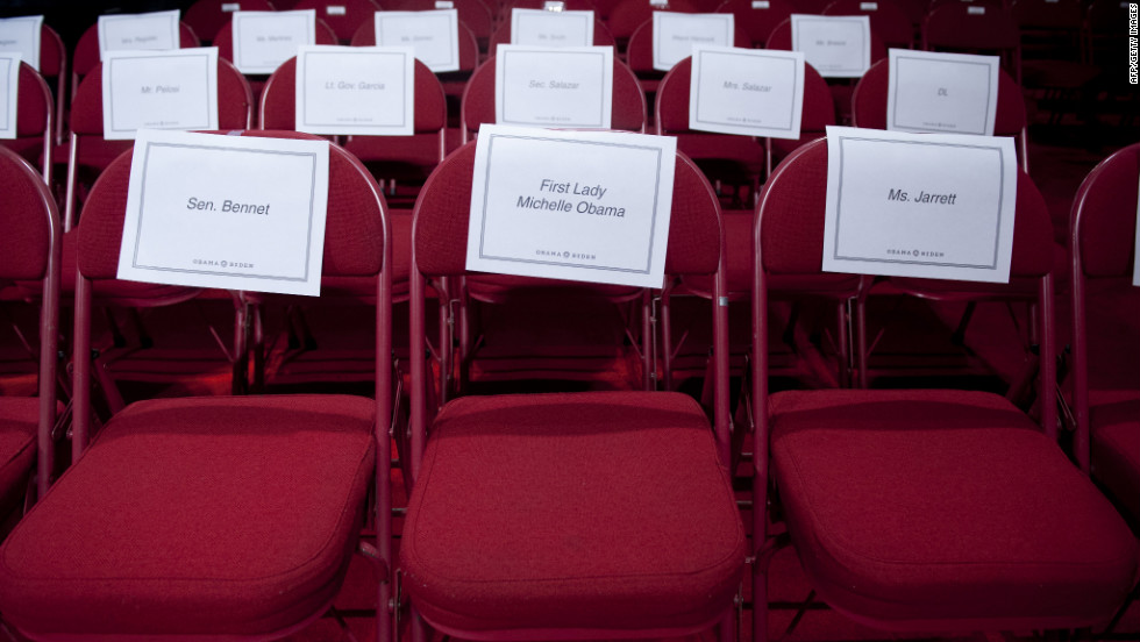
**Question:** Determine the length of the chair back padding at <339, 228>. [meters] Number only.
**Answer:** 0.430

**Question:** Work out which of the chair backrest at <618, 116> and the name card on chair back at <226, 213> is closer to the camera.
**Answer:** name card on chair back

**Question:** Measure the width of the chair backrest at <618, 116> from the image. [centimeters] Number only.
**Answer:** 42.7

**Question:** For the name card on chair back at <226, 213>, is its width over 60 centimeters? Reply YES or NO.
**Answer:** NO

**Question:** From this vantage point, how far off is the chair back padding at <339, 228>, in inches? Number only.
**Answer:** 53.2

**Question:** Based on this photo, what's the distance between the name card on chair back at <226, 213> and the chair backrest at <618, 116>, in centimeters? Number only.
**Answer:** 113.1

